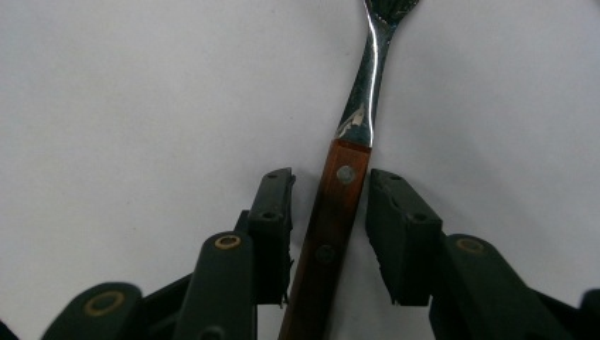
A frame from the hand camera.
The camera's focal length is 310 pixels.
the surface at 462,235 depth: 7 cm.
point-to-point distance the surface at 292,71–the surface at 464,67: 6 cm.
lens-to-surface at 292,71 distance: 11 cm.
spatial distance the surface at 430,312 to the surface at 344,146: 5 cm.
